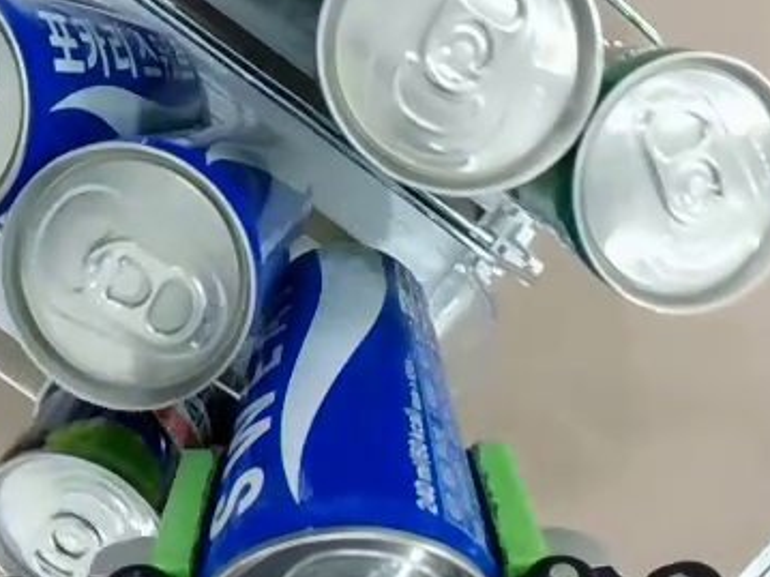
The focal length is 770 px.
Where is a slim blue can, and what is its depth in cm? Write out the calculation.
Position in the image: (324, 430)
Edge pixels: (217, 481), (476, 492)
Span in the image = sqrt((476 - 217)^2 + (492 - 481)^2) = 259 px
Actual span: about 4.4 cm
Distance = focal length * actual span / span in the image = 770 * 4.4 / 259 = 13.1 cm
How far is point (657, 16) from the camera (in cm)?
27.0
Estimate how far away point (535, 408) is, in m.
0.31
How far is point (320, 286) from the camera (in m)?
0.18
